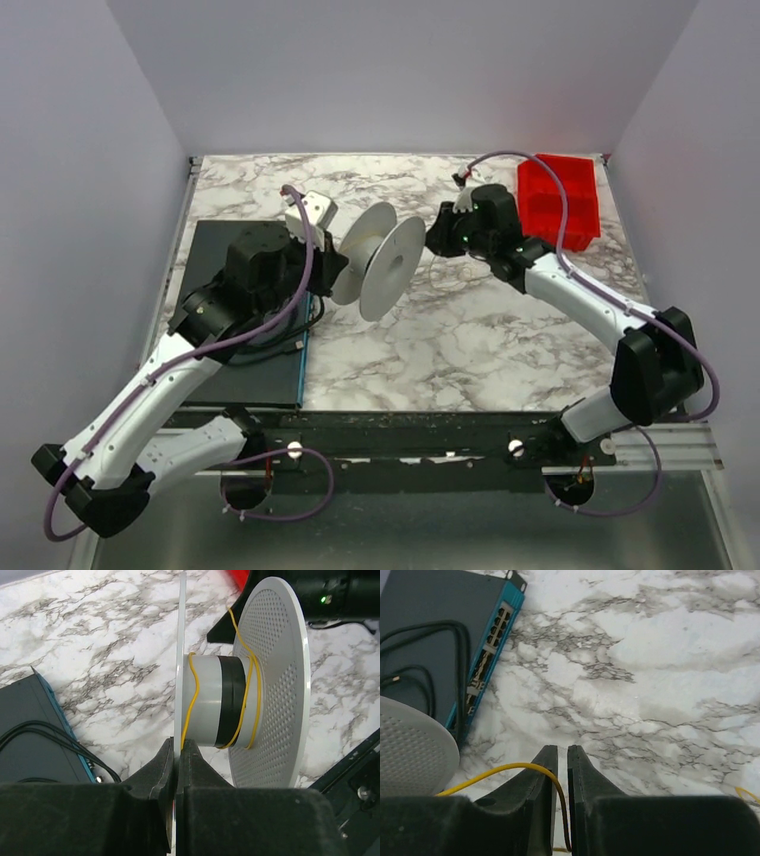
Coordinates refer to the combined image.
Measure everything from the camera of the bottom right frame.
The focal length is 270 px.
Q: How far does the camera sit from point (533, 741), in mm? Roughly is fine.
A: 364 mm
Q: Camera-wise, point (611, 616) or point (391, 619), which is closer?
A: Point (611, 616)
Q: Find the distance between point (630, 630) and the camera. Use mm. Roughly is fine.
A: 328 mm
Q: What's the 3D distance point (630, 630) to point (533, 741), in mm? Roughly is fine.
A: 190 mm
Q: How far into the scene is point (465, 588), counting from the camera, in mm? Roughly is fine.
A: 402 mm
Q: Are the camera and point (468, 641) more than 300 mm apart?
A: Yes
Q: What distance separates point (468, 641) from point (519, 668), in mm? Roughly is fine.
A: 81 mm
